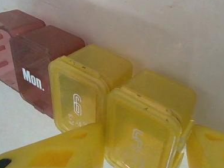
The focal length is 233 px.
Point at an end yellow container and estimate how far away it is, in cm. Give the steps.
Location: (144, 137)
Endpoints: (105, 110), (178, 144)
Size in the image = √((178 - 105)² + (144 - 110)²) = 81 px
Real size ≈ 2.8 cm
Depth = focal length × real size / size in the image = 233 × 2.8 / 81 = 8.1 cm
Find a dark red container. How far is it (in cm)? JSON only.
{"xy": [36, 66], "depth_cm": 10.2}
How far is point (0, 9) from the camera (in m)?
0.153
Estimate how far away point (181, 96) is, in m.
0.084
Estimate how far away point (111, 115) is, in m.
0.084
